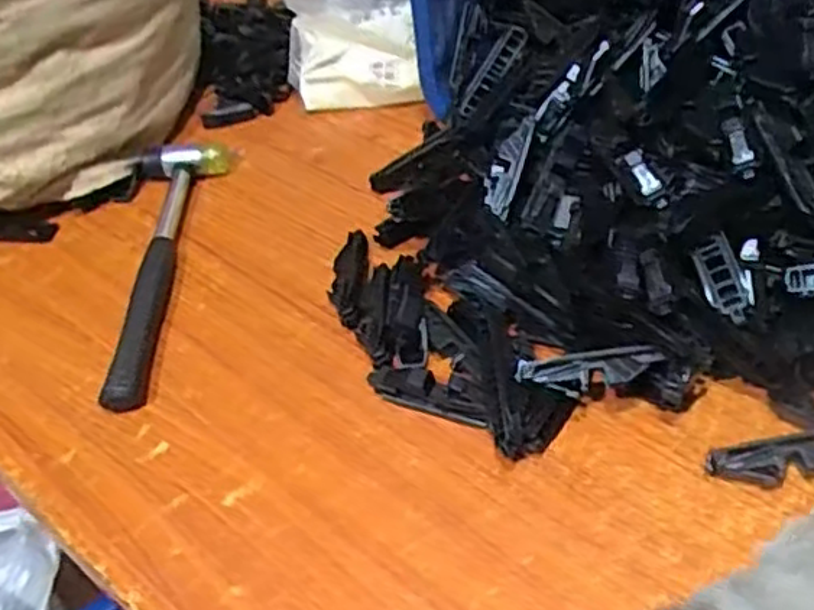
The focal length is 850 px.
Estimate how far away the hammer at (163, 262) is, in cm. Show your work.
Opposite edges: (192, 144), (100, 406)
Actual size across the view ≈ 18.3 cm
Size in pixels = √((192 - 100)² + (406 - 144)²) = 278 px
Distance = focal length × actual size / size in pixels = 850 × 18.3 / 278 = 56.0 cm
